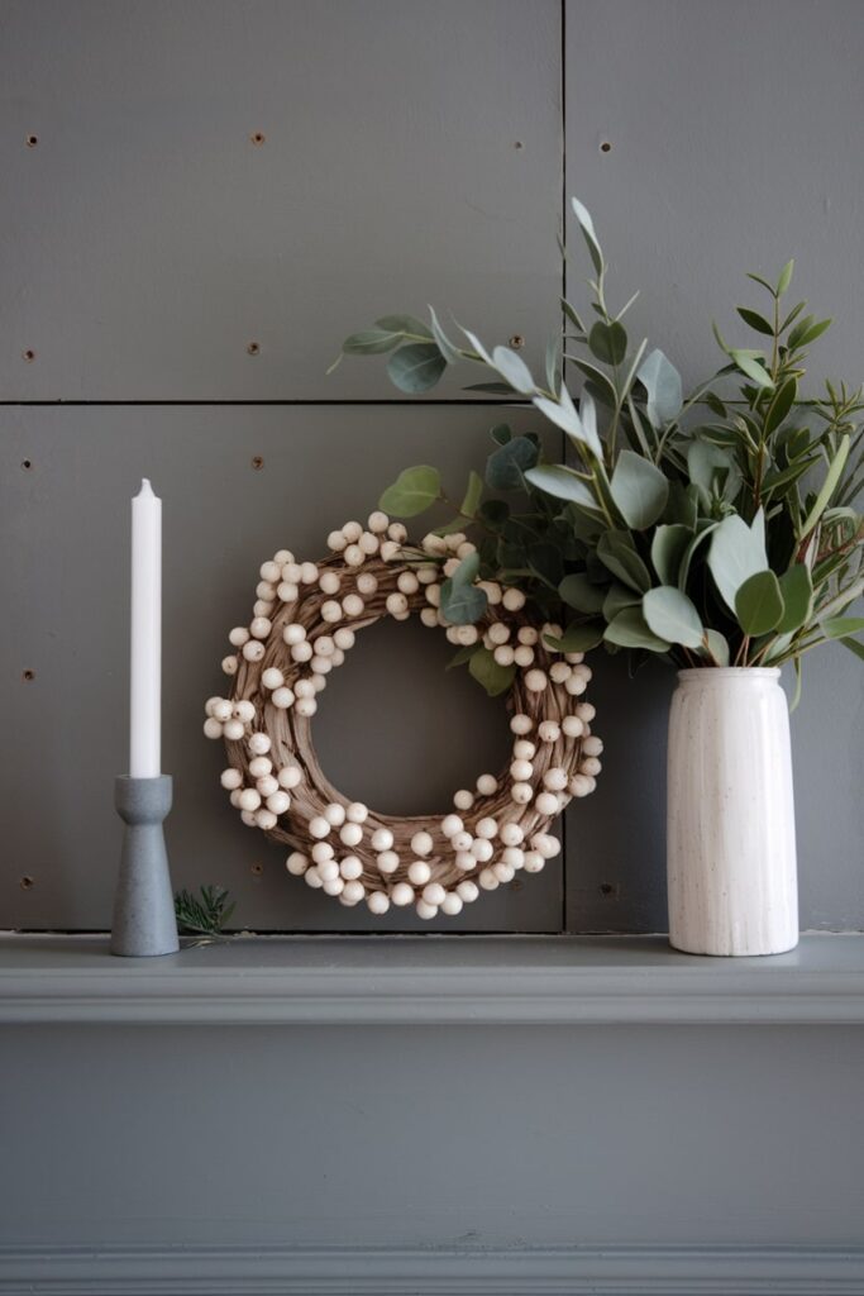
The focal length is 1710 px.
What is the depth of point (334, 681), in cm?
136.0
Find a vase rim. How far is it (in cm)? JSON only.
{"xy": [726, 672], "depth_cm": 123.8}
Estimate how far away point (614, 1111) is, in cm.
127.1
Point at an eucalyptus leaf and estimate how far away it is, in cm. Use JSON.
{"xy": [735, 556], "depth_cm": 117.9}
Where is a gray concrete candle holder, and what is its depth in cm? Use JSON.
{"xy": [144, 871], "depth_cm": 124.8}
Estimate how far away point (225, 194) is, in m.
1.37
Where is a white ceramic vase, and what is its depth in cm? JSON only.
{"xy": [733, 814], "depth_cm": 122.7}
